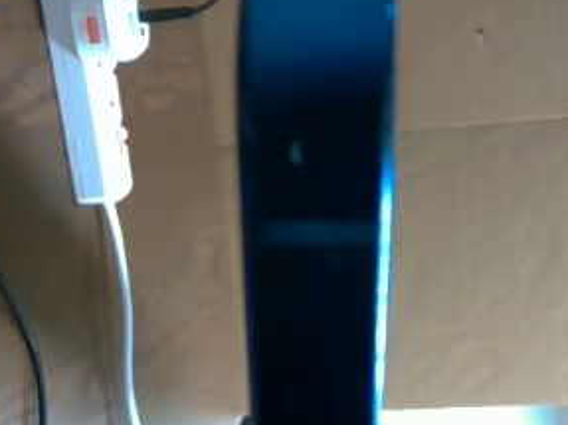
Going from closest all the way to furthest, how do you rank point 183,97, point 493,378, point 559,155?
1. point 183,97
2. point 559,155
3. point 493,378

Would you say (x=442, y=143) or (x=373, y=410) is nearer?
(x=373, y=410)

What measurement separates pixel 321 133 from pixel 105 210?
0.48m

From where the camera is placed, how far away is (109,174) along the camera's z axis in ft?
1.59

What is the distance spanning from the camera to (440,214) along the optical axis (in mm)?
863

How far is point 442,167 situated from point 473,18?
0.19 metres

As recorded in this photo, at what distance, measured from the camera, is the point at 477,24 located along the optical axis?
0.81 metres

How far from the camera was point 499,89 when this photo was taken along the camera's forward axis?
82.1cm

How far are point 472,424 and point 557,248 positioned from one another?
9.134 ft

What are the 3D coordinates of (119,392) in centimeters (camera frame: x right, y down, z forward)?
(-13.2, 14.6, 52.6)

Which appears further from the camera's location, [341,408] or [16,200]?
[16,200]

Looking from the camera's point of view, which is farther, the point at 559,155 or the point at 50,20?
the point at 559,155

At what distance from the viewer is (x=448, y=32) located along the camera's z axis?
0.82 metres

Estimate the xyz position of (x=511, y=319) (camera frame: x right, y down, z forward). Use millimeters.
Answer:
(318, 149, 871)

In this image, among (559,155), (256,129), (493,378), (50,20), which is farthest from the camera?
(493,378)

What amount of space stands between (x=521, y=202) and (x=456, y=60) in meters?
0.21

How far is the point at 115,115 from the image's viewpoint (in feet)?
1.65

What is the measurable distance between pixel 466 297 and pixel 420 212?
0.14 meters

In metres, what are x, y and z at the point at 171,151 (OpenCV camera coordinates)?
(-0.120, -0.066, 0.712)

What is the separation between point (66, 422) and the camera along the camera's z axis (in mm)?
441

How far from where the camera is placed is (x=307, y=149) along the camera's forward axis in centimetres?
4.9

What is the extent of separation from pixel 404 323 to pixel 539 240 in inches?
8.56

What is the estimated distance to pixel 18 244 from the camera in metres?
0.40
